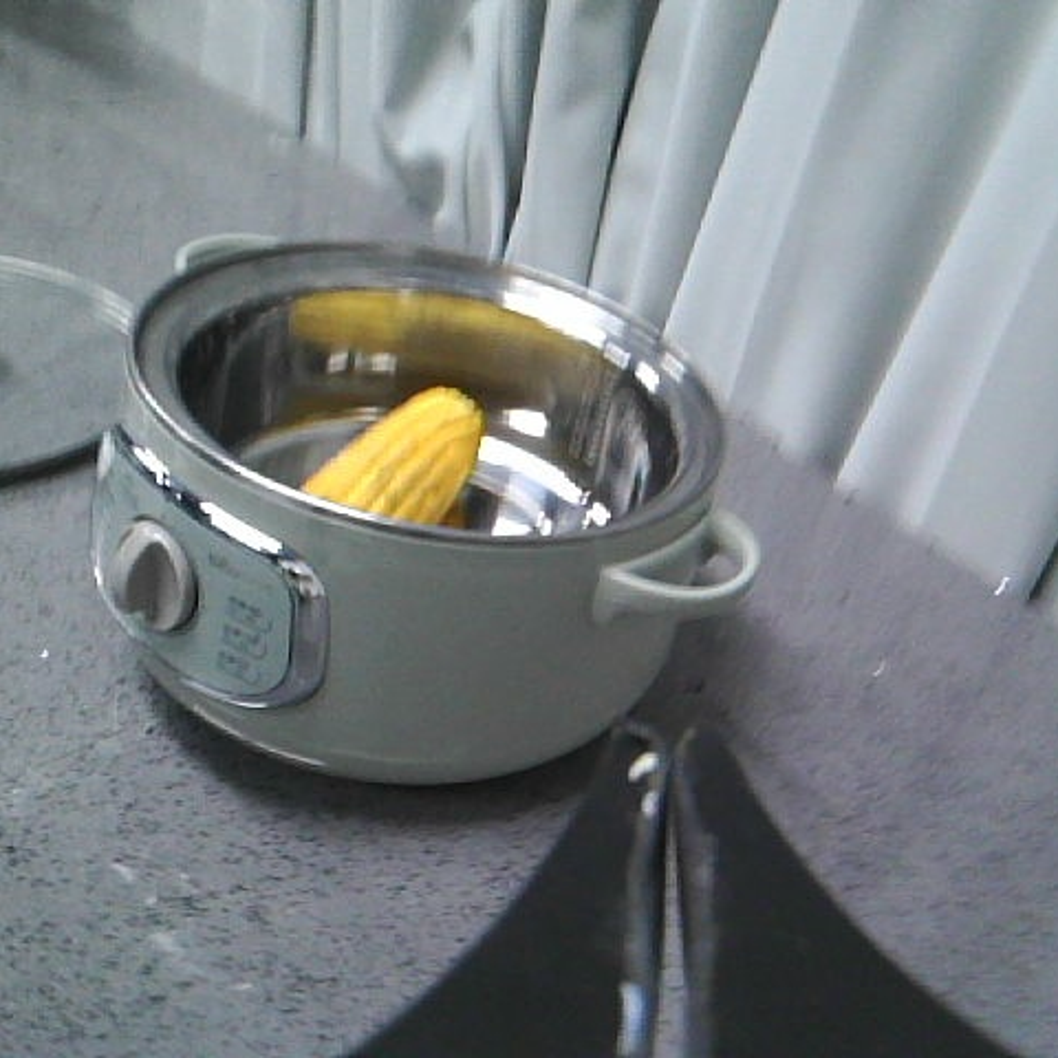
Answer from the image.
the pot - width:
23 cm
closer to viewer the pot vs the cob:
the pot
